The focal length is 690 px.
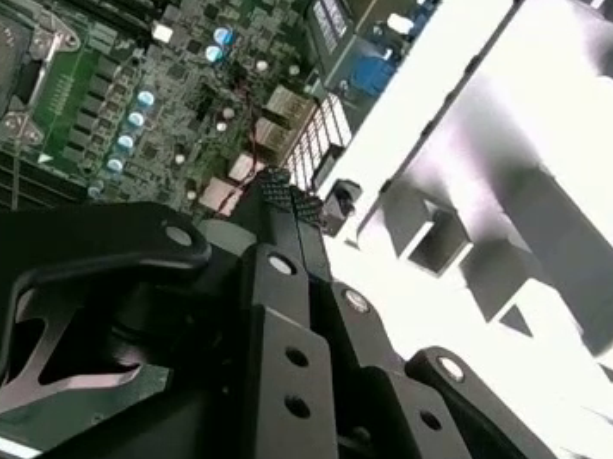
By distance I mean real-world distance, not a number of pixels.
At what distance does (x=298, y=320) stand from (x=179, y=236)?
24 millimetres

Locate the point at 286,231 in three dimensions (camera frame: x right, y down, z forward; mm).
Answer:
(-4, 0, 141)

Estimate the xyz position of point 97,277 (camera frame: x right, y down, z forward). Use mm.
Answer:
(-30, 7, 95)

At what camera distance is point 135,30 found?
32.6 centimetres

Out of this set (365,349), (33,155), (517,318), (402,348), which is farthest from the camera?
(402,348)

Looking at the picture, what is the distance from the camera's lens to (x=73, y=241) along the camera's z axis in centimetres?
9.5

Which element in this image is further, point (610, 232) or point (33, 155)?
point (610, 232)

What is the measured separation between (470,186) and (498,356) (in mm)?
134

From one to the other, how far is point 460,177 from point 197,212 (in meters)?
0.149

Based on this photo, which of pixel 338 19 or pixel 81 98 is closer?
pixel 338 19

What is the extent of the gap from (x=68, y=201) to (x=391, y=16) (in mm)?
216

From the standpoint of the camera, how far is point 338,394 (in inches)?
4.25

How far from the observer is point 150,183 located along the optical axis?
368 millimetres

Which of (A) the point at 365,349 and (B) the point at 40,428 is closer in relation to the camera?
(A) the point at 365,349

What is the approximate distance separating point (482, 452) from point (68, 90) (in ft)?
0.966

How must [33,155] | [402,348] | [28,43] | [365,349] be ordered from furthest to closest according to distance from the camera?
[402,348]
[33,155]
[28,43]
[365,349]

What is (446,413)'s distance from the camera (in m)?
0.100

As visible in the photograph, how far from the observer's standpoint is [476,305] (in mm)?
447

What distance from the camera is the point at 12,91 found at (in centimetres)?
33.4

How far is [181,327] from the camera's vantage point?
10.7 centimetres

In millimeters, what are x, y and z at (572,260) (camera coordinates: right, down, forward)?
(124, 15, 337)

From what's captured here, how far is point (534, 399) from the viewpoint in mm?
491

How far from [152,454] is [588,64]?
0.355m
